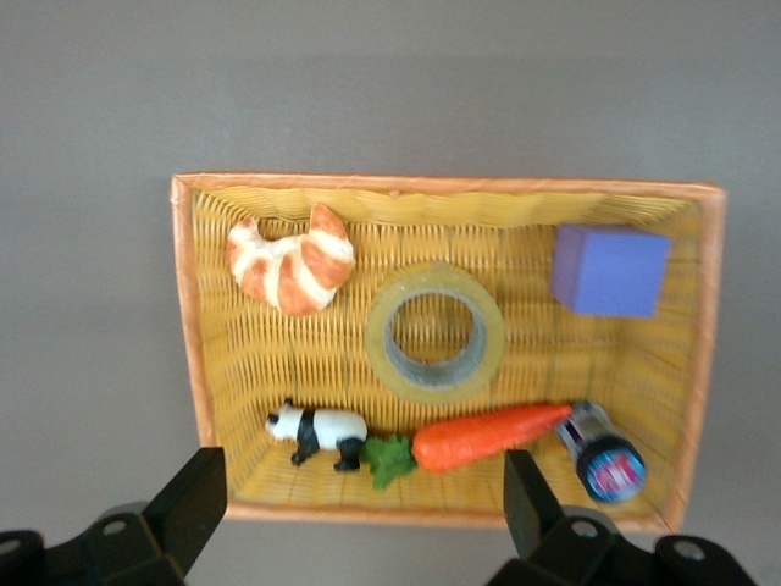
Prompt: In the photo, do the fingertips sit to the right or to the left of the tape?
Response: Left

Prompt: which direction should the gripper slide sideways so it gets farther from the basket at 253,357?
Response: Right

